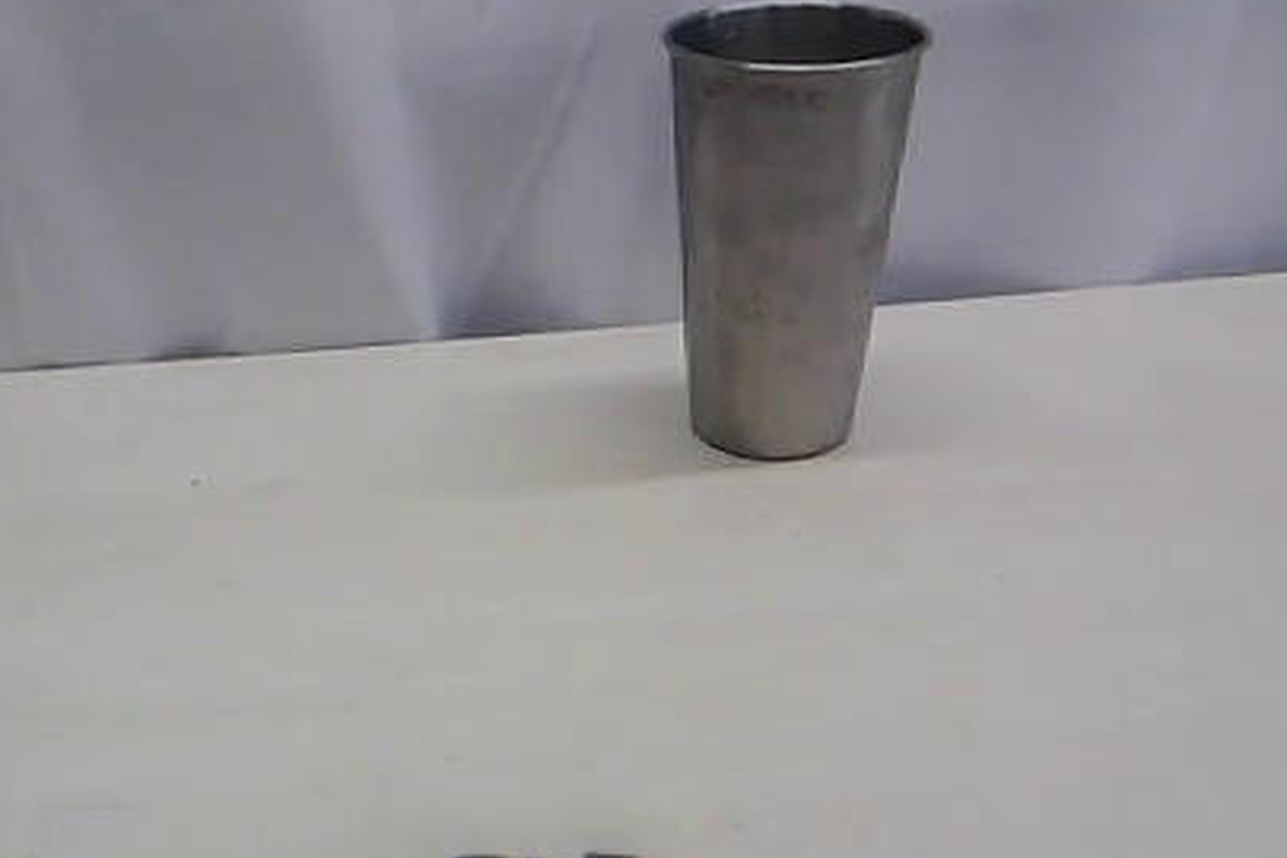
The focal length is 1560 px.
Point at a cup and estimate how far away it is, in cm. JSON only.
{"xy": [789, 224], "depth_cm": 51.5}
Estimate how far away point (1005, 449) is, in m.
0.578
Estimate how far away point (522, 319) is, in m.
0.682
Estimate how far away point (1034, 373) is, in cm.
63.3
